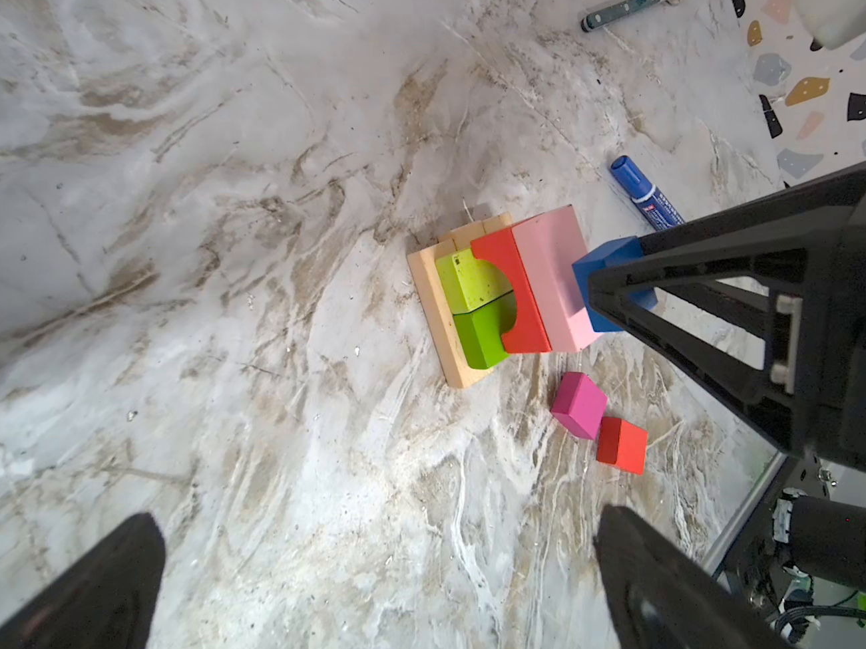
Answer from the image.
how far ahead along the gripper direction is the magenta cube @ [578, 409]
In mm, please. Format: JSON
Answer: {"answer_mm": 162}
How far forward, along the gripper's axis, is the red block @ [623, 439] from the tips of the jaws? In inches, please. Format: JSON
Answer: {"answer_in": 7}
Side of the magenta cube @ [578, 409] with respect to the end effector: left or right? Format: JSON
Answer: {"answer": "right"}
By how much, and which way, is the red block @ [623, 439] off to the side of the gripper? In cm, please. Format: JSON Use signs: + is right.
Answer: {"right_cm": 17}
